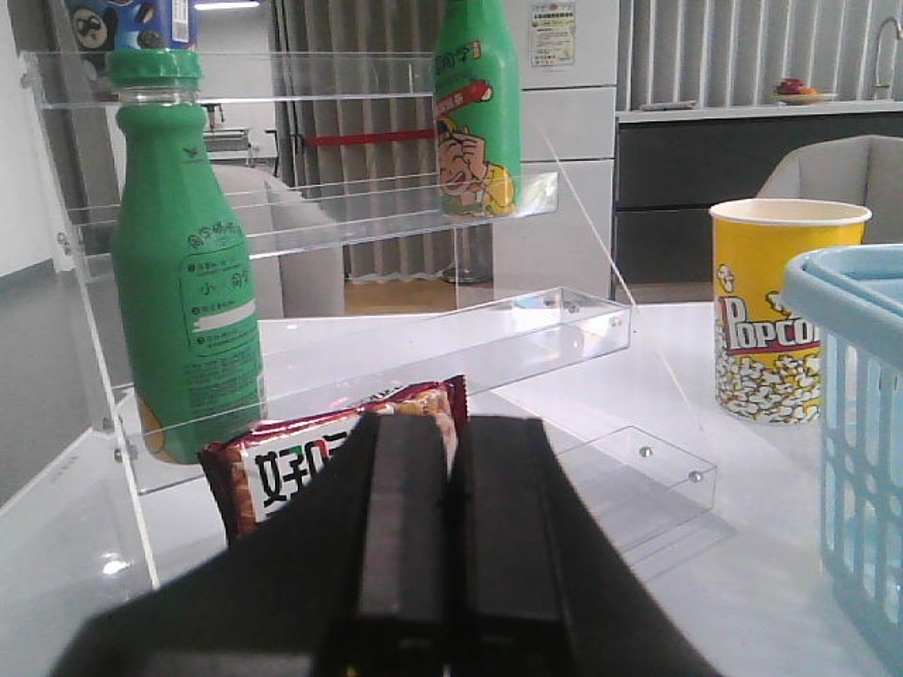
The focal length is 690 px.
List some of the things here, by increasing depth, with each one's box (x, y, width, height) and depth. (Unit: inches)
1. light blue plastic basket: [782, 244, 121, 430], 12.1 in
2. red snack bag: [199, 375, 268, 168], 12.7 in
3. green bottle: [107, 49, 155, 414], 13.0 in
4. green bottle: [435, 0, 86, 216], 19.1 in
5. clear acrylic shelf: [559, 426, 158, 127], 20.1 in
6. yellow popcorn bucket: [710, 199, 162, 224], 22.5 in
7. beige chair: [758, 135, 145, 108], 63.5 in

